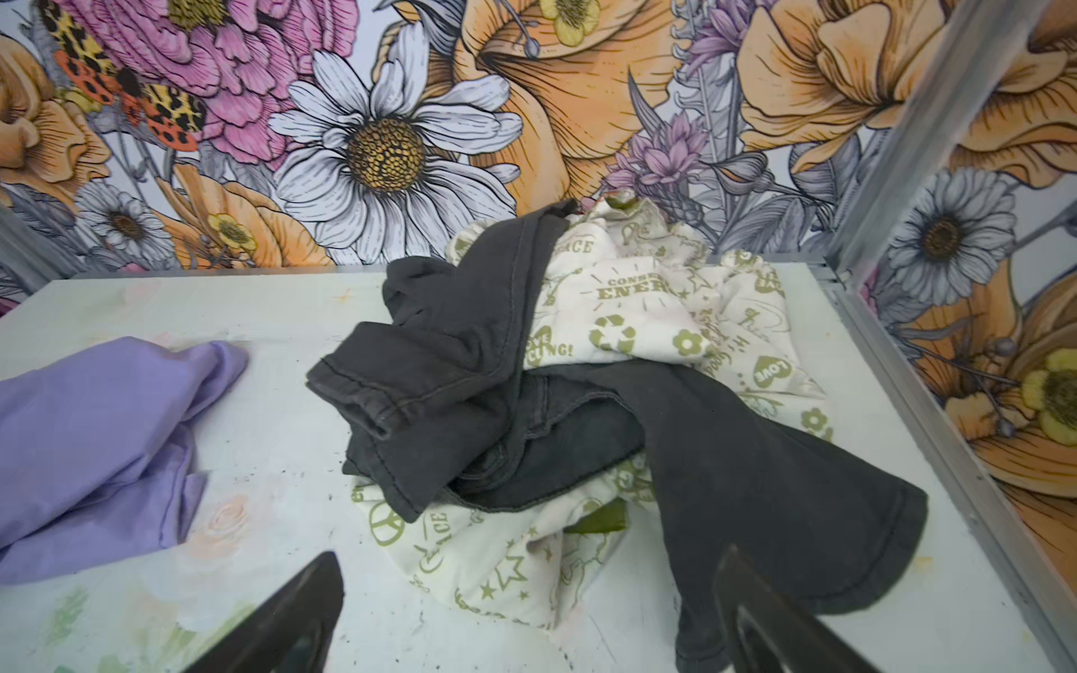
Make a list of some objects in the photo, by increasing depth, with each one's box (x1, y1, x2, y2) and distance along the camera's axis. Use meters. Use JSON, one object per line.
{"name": "dark gray cloth", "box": [309, 204, 927, 673], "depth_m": 0.212}
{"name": "white green printed cloth", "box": [352, 199, 832, 629], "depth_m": 0.276}

